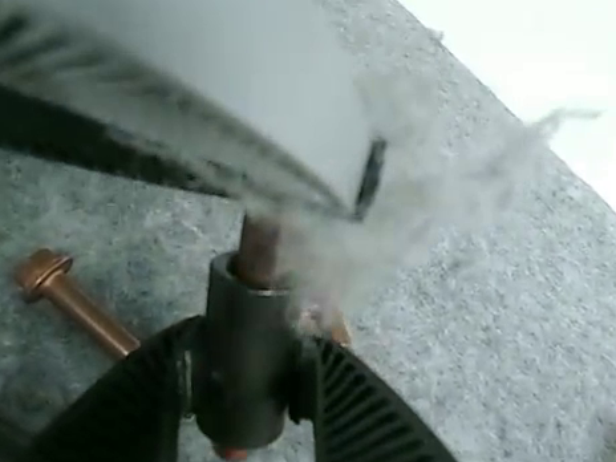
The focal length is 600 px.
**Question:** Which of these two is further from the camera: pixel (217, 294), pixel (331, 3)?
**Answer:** pixel (331, 3)

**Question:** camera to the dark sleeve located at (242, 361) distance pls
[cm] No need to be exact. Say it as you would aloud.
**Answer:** twelve centimetres

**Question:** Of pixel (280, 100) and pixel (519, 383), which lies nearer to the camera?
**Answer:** pixel (280, 100)

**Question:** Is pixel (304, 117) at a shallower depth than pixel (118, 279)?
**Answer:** yes

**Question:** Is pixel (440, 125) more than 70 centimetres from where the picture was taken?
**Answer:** no

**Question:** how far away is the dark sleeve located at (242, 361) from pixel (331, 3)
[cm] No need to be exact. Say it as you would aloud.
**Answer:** thirty-seven centimetres

